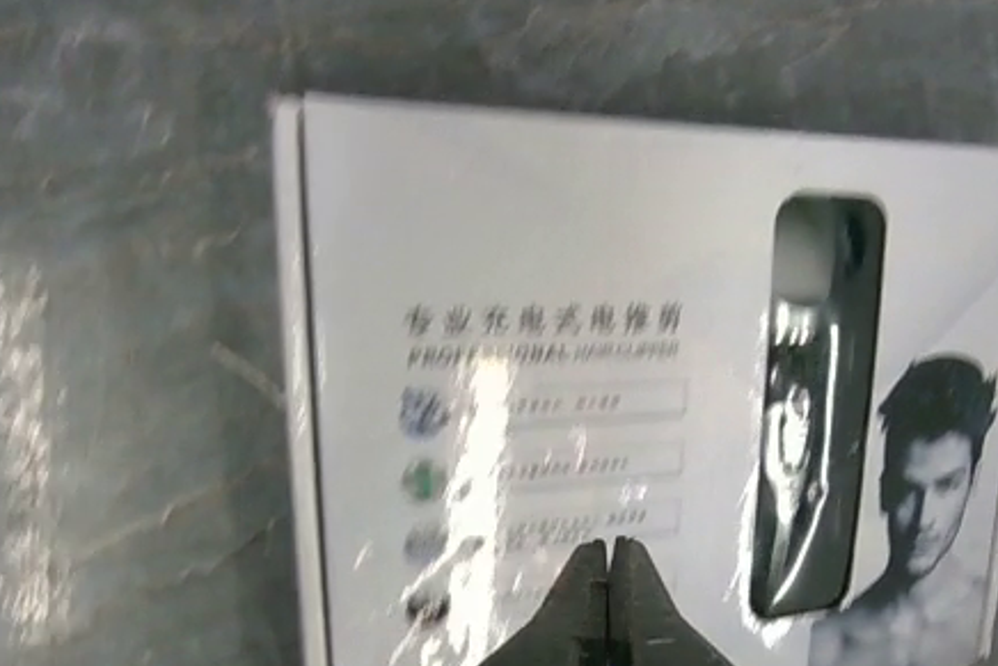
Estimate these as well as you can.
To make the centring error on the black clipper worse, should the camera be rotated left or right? left
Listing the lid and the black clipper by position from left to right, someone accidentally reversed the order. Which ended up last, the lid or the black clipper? the lid
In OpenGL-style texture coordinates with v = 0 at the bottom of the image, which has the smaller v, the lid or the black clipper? the black clipper
